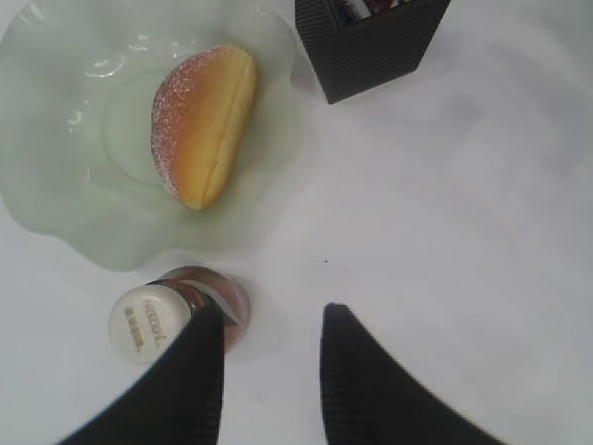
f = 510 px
To reach the bottle at column 151, row 313 from the image centre, should the gripper move towards or away from the image's left edge?
=> towards
Which way should the bottle at column 151, row 313 slide to get closer to the centre of the photo, left or right?
=> right
